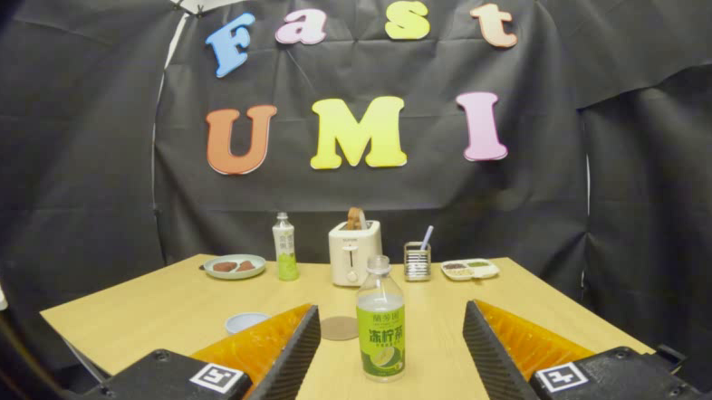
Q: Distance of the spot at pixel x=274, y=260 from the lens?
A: 41.0 in from the camera.
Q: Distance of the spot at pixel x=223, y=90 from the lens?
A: 42.5 in from the camera.
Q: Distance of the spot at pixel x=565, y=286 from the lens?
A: 34.8 in from the camera.
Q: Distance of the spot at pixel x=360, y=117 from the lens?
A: 40.3 in from the camera.
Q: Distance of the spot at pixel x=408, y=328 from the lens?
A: 18.8 in from the camera.
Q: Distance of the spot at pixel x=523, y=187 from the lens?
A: 36.5 in from the camera.
